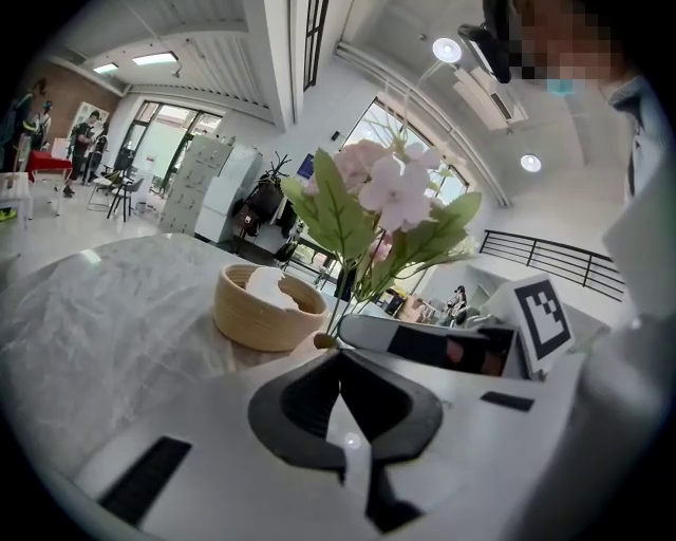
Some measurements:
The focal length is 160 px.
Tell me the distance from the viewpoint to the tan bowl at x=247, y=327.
0.20 m.
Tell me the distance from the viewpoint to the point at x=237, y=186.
2.14 m.
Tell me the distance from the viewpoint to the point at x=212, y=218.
2.18 m.
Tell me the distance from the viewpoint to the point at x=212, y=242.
2.28 m.
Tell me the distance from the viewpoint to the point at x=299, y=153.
2.60 m.
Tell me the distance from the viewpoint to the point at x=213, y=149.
1.92 m.
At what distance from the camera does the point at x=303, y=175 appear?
2.71 m.
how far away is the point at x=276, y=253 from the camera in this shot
2.80 m.
